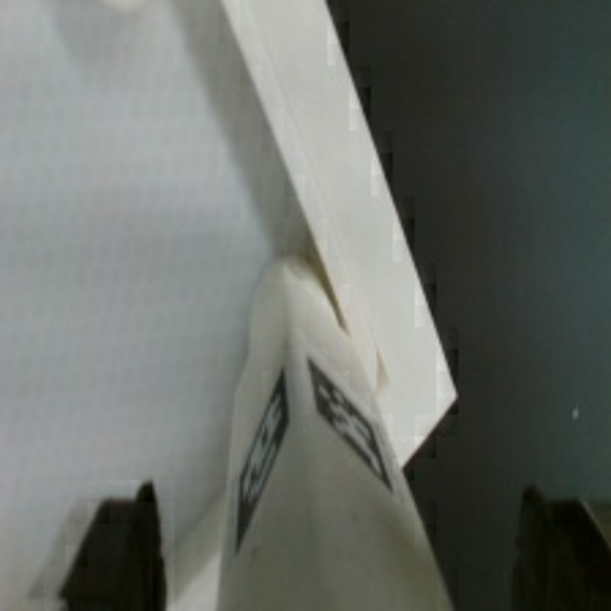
Is point <364, 230> at less than 30 cm from the camera? (Y/N) Answer: Y
How far does point <309, 298> lie from the point of view of this shot (cm)? Roughly is fine. Answer: 15 cm
Tell me if point <508, 181> is farther away than point <391, 268>. (Y/N) Answer: Y
What depth does the camera see point <110, 429> at (cm)? Roughly is fine. Answer: 17 cm
